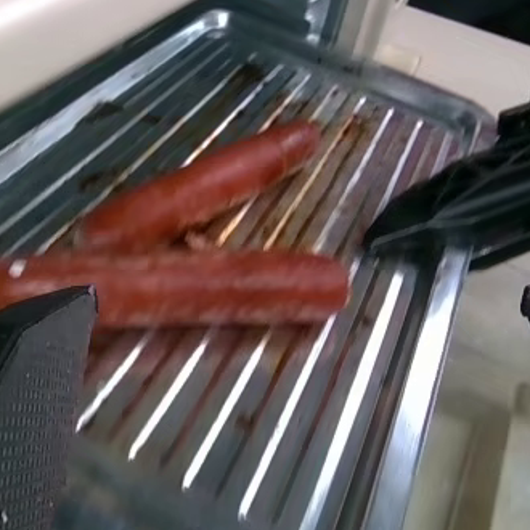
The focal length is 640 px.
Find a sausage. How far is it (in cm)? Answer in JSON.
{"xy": [142, 219], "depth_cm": 19.0}
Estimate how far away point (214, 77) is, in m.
0.28
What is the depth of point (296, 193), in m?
0.23
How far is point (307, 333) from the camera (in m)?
0.18
